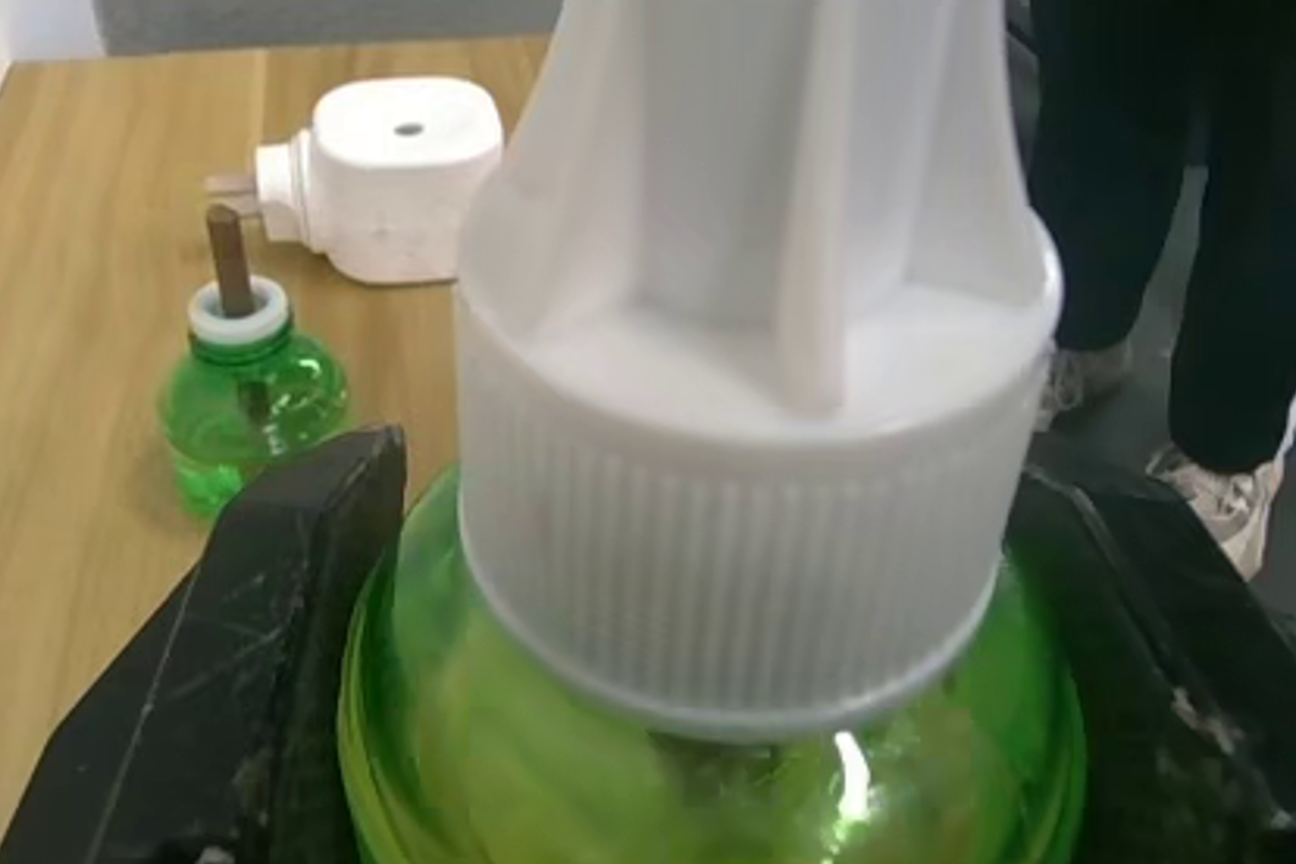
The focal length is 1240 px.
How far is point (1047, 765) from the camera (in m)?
0.065
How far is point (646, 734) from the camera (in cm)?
6.0
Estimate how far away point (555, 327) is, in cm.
5.6
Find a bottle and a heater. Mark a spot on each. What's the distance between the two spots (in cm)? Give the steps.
Bottle: at (709, 765), depth ≈ 6.0 cm
Heater: at (377, 176), depth ≈ 35.0 cm
Gap in the image plane ≈ 8.9 cm
Depth gap = 35.0 − 6.0 = 29.0 cm
Distance = √(gap in the image plane² + depth gap²) = √(8.9² + 29.0²) = 30.3 cm
